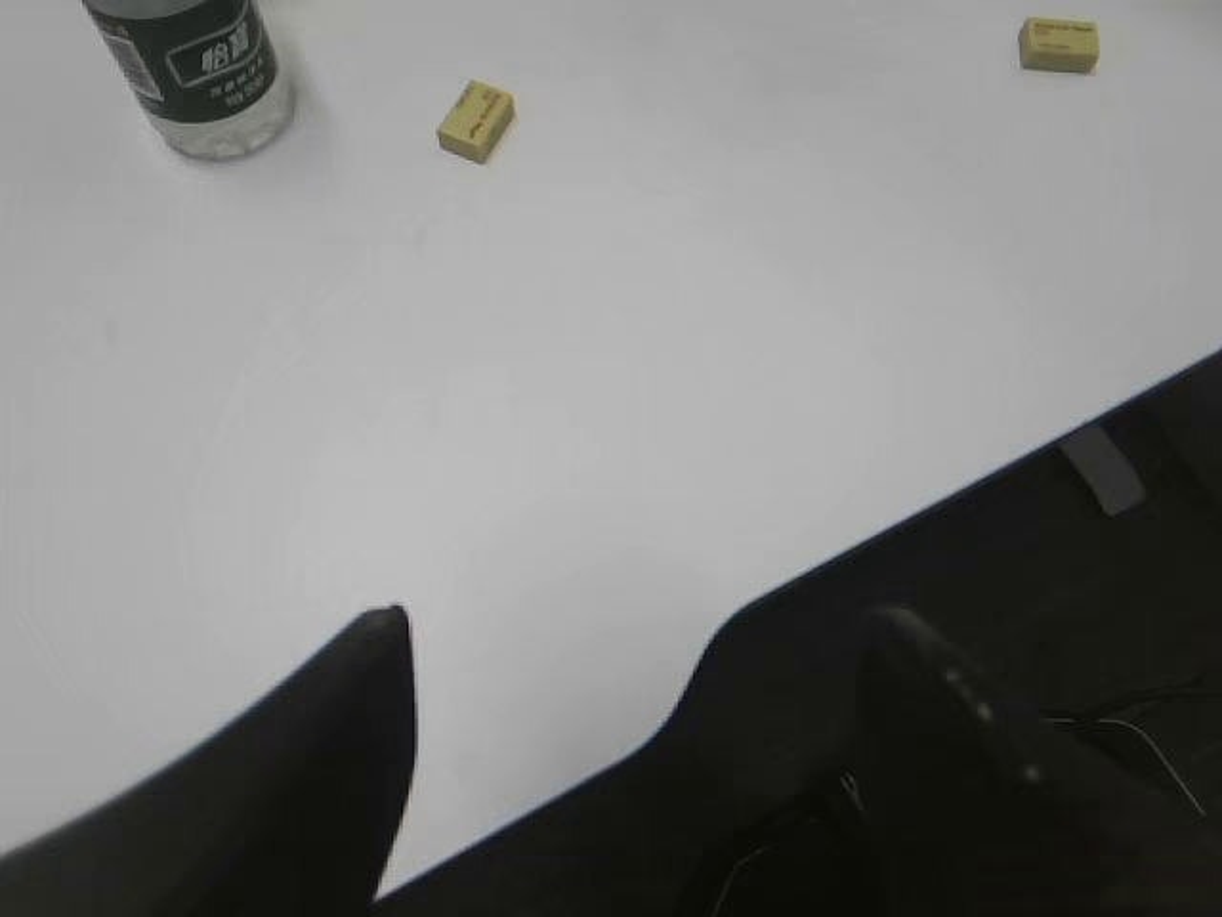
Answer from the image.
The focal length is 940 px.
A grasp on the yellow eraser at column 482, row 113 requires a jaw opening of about 2 cm.
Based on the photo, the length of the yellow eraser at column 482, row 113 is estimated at 3 cm.
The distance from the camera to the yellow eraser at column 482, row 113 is 40 cm.
